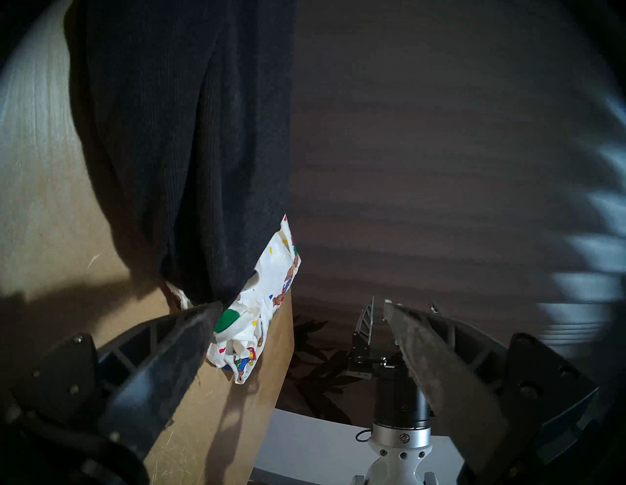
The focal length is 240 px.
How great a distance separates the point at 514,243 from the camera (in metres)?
0.930

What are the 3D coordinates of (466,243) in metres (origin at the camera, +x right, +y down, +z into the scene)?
(0.689, 0.011, 0.976)

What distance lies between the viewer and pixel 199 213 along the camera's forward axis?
129 mm

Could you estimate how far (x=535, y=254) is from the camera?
0.933m

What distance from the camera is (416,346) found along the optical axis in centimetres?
8.5

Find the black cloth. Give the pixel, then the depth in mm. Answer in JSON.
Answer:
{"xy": [186, 135], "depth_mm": 117}

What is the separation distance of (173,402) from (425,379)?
0.089 meters

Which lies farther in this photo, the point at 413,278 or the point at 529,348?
the point at 413,278

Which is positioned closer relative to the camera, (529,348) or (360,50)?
(529,348)

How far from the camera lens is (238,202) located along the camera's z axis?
0.151 m

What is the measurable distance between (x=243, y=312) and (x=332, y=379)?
118.4cm

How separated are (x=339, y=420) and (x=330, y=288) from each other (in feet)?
2.096

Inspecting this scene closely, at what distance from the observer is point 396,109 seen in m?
0.800

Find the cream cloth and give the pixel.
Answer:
(244, 338)

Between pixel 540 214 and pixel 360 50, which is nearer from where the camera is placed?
pixel 360 50

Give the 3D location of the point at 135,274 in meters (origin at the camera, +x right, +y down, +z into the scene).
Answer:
(-0.133, 0.026, 0.171)

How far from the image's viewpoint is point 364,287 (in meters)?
1.212

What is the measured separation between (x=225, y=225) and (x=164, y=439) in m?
0.244

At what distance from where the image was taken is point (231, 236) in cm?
14.7
